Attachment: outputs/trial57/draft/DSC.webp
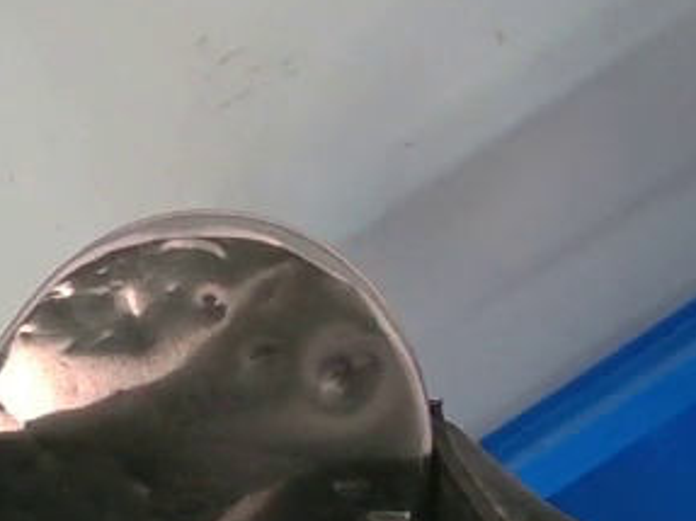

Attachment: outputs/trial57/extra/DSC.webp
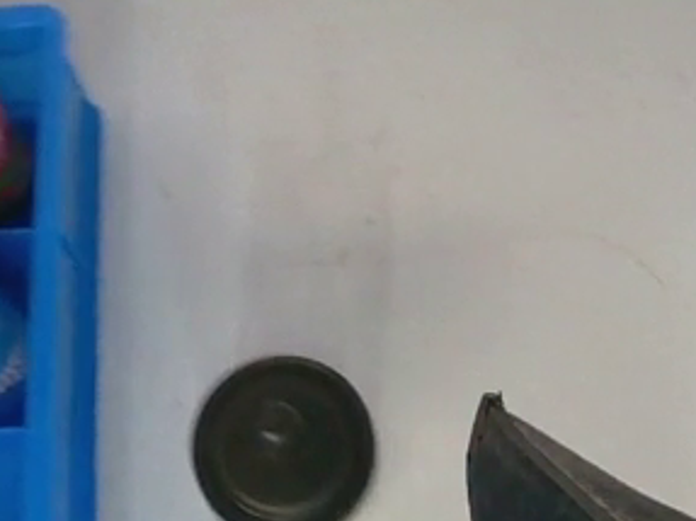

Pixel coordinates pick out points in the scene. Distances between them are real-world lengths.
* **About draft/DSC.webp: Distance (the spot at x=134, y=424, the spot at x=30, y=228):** 9in
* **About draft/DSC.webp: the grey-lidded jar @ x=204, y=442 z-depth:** 5in
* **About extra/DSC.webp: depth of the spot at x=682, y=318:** 18in
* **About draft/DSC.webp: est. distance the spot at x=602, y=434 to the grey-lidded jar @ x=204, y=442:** 6in
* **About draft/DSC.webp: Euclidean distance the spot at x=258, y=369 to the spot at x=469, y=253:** 9in
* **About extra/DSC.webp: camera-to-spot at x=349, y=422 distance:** 14in
